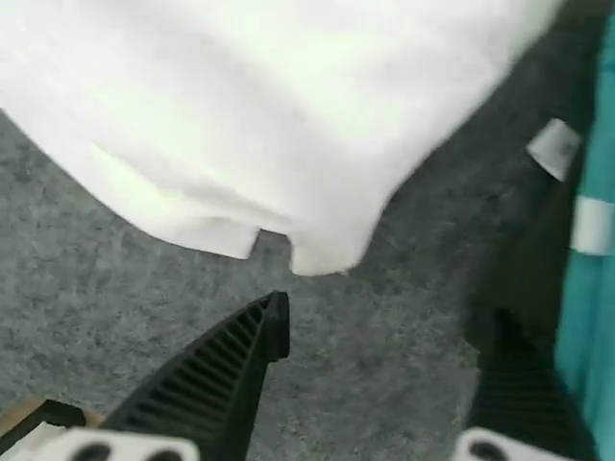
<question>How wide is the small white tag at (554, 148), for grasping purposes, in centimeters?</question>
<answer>about 1.5 centimeters</answer>
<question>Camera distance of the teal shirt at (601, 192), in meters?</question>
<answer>about 0.117 meters</answer>
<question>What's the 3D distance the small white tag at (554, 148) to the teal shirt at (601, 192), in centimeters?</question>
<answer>about 3.3 centimeters</answer>
